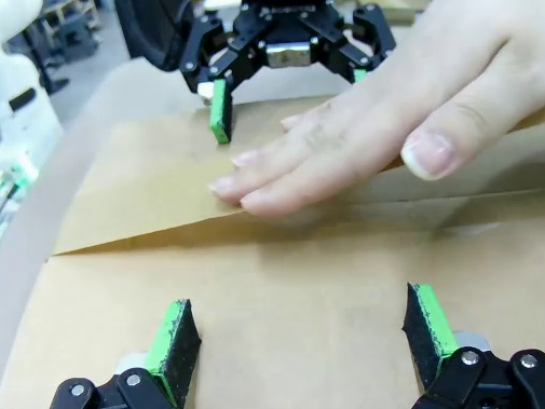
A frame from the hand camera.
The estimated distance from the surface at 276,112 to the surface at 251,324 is 6.6 inches.
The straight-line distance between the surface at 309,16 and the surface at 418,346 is 9.3 inches.
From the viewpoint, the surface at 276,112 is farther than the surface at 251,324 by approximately 5.0 inches.
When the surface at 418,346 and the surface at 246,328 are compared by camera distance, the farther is the surface at 246,328.
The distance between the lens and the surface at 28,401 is 4.9 inches.
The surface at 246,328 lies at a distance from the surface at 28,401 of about 3.8 inches.
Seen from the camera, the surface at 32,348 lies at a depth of 5.6 inches.
